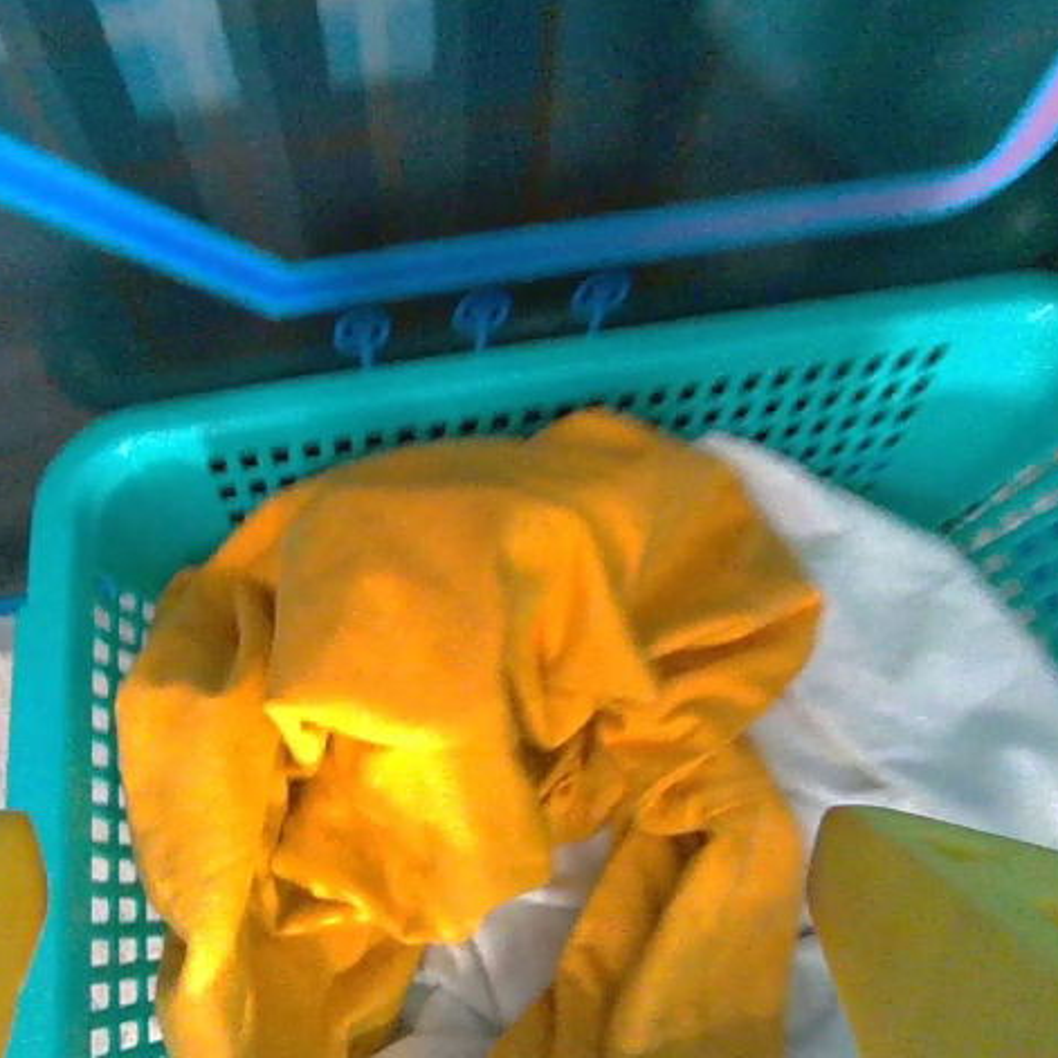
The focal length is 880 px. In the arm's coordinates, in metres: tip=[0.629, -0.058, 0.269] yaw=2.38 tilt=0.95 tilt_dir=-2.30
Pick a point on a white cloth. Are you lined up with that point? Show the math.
White cloth: at (928, 708)
Spot straight below the gripper: (448, 942)
Gap right in the image ≈ 0.151 m
Gap up in the image ≈ 0.064 m
Image right, in the arm's axes = (cos(yaw), sin(yaw)) = (cos(2.38), sin(2.38)) = (-0.724, 0.690)
Image up, in the arm's axes = (-sin(yaw), cos(yaw)) = (-0.690, -0.724)
Move = gap right × image right + gap up × image up = 0.151 × (-0.724, 0.690) + 0.064 × (-0.690, -0.724) = (-0.153, 0.058) m
Goal = tip + move = (0.629, -0.058) + (-0.153, 0.058) = (0.476, 0.000) m
Length of the move = √((-0.153)² + 0.058²) = 0.164 m
Lined up (within 0.02 m)? 0.164 ≥ 0.02, so no
